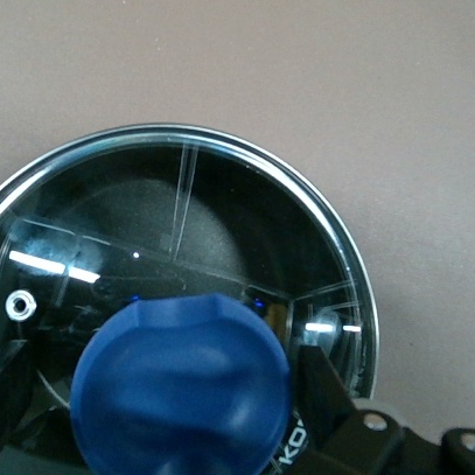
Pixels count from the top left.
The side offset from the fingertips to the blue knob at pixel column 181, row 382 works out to 7 mm right.
